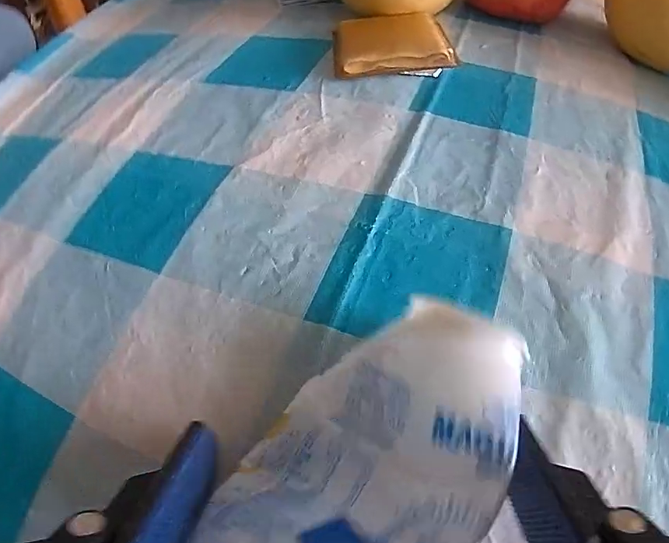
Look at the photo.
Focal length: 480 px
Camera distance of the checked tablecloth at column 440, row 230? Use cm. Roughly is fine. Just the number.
16
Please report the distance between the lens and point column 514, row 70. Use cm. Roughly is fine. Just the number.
22
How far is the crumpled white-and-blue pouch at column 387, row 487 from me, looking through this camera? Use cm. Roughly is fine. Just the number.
9
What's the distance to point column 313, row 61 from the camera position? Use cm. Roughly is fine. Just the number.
23
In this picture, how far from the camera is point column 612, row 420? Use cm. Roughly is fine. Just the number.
12
